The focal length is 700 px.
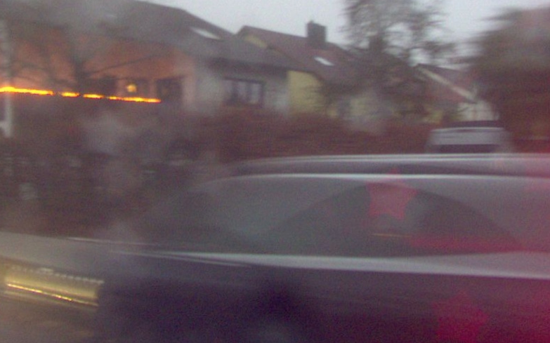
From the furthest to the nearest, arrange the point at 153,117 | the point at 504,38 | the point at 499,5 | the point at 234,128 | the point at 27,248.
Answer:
the point at 153,117 > the point at 234,128 > the point at 499,5 > the point at 27,248 > the point at 504,38

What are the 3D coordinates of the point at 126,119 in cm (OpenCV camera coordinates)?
(-326, -111, 1501)

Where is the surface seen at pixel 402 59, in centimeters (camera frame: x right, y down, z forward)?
(470, -411, 2742)

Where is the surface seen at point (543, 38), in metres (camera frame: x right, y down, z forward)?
(3.69, -1.82, 10.54)

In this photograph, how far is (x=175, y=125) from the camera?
49.2 ft

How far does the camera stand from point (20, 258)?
11.3 metres

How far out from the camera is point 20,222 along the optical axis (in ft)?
56.9

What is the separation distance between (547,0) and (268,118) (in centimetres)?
574

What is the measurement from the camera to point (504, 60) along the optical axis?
10.2m

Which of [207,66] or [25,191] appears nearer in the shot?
[25,191]

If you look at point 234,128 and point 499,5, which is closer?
point 499,5

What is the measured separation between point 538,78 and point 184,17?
3242 centimetres

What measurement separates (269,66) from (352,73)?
6871 mm

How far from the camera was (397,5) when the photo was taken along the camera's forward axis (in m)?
27.1

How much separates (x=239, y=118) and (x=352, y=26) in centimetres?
1501

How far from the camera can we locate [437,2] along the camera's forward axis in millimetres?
28195

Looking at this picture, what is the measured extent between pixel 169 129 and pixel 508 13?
6.88m

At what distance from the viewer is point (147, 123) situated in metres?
15.1

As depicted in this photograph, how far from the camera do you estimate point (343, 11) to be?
92.3 ft

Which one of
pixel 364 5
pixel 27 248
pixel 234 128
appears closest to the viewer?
pixel 27 248

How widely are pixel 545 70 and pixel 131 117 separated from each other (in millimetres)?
8457

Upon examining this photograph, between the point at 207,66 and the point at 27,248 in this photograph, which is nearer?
the point at 27,248

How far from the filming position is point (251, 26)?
148ft
